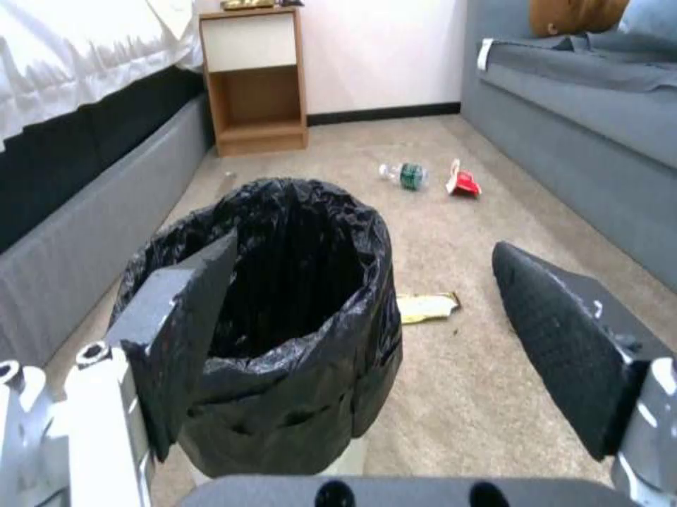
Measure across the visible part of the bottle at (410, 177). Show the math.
Real size ≈ 16.5 cm
Opposite edges: (381, 177), (427, 177)
Apparent size = 427 - 381 = 46 px
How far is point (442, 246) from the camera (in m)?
0.91
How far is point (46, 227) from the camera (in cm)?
65.8
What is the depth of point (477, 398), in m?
0.57
